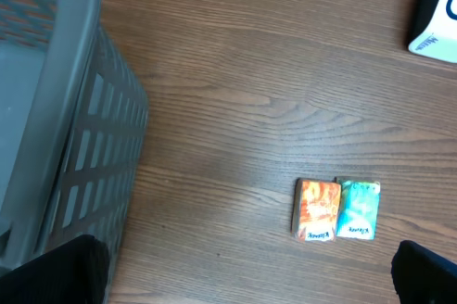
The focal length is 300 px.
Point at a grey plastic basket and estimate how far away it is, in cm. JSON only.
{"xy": [48, 96], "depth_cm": 11.5}
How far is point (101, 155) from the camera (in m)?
0.225
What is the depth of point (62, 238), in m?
0.177
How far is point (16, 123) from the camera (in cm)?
36.9
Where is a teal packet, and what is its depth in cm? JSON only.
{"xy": [360, 197], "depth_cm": 37.7}
